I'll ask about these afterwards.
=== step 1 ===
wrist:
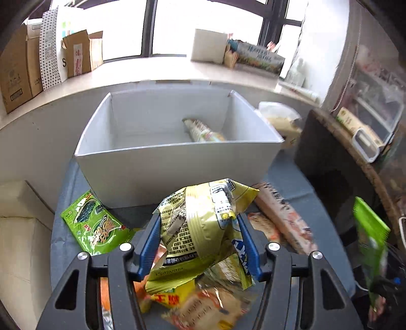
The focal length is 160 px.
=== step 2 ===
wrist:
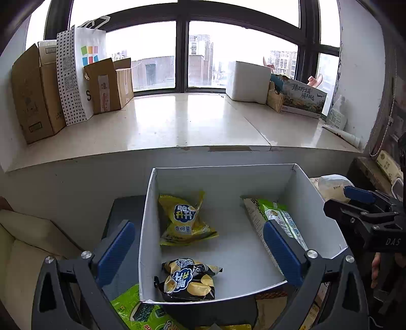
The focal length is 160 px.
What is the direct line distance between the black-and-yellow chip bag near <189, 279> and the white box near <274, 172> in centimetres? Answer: ~24.7 centimeters
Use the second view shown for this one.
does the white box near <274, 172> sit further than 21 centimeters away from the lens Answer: yep
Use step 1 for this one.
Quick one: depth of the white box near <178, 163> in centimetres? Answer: ~18.5 centimeters
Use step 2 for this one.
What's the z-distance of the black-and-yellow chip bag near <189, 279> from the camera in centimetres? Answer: ~16.7 centimeters
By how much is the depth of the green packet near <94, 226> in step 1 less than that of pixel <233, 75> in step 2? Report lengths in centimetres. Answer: 35.8 centimeters
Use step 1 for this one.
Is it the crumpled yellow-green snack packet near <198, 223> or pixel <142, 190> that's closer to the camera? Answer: the crumpled yellow-green snack packet near <198, 223>
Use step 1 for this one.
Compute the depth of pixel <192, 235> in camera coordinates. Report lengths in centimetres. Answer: ~9.2 centimeters
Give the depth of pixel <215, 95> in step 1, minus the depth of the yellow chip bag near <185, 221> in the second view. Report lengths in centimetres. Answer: 8.1 centimeters
